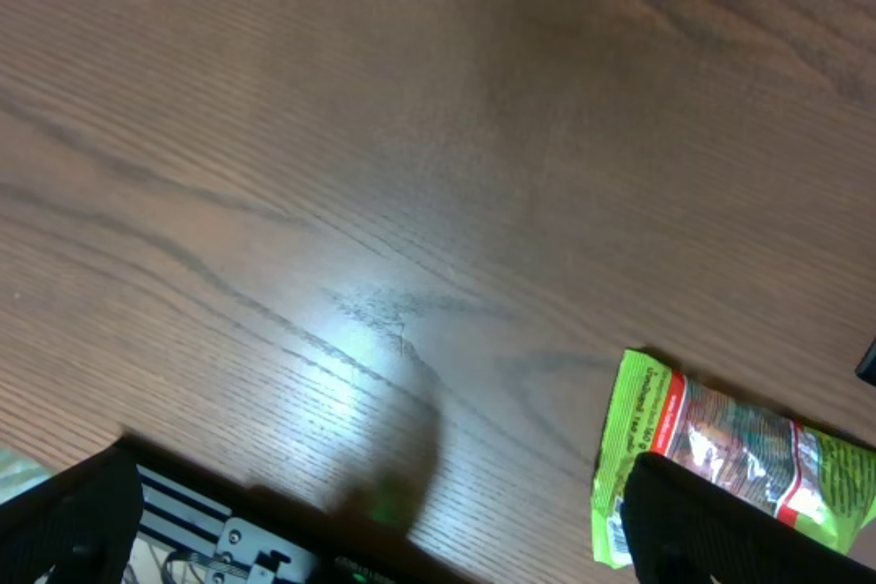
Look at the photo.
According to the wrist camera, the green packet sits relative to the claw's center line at 14.8 centimeters down.
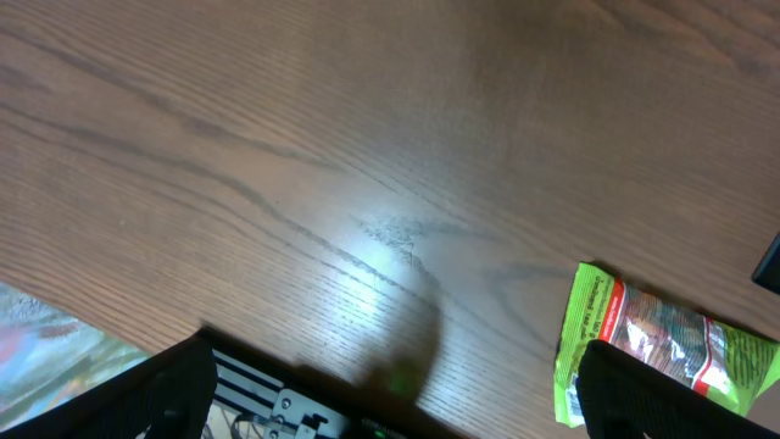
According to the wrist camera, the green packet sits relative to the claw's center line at 14.9 centimeters down.
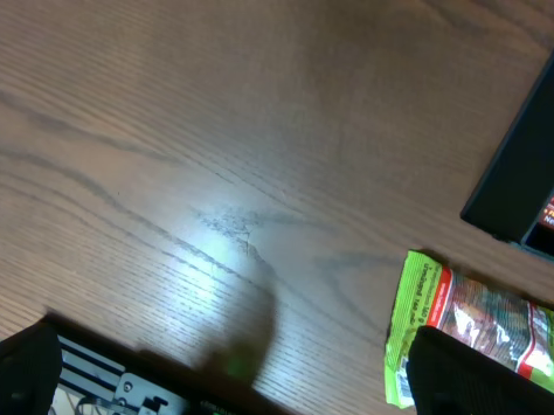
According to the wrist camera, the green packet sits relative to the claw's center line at 14.8 centimeters down.
